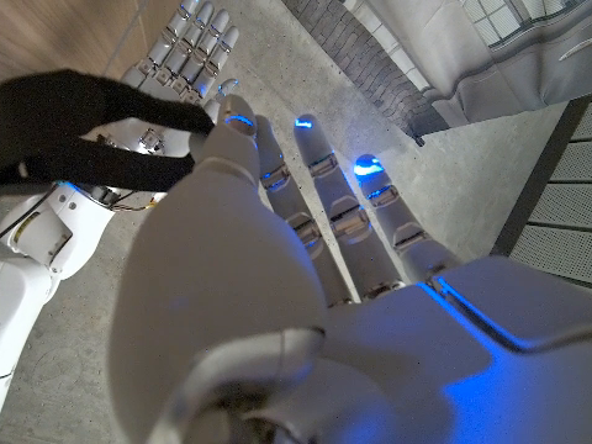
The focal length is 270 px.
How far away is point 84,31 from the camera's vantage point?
384 millimetres

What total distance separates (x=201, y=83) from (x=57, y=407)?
0.994 meters

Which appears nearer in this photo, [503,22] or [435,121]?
[503,22]

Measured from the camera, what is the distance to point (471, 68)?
72.6 cm

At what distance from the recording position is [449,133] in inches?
46.29

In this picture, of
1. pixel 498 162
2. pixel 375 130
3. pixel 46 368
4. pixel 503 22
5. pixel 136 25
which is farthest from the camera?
pixel 498 162

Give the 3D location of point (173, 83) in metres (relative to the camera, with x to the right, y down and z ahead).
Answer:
(-0.130, -0.134, 0.282)

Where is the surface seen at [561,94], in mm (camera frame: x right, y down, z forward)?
(582, -257, 683)

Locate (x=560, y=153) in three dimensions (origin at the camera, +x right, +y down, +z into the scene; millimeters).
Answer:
(1197, -282, 1398)

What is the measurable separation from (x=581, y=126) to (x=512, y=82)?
1046 mm

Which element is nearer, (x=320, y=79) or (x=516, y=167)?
(x=320, y=79)

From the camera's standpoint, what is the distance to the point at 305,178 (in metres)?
0.941

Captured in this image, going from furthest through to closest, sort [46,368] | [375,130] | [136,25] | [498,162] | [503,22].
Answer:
[498,162], [375,130], [46,368], [503,22], [136,25]

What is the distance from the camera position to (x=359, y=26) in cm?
76.7

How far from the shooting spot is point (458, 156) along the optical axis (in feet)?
3.981

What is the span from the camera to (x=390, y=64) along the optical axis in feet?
2.703

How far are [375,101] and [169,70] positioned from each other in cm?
82.0

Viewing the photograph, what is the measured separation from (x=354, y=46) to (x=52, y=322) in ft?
3.689

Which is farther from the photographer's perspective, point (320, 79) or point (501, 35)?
point (320, 79)

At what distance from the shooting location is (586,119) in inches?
55.05

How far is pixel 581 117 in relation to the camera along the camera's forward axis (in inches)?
55.58

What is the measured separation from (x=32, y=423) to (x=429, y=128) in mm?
1489

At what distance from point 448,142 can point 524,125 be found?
0.462m
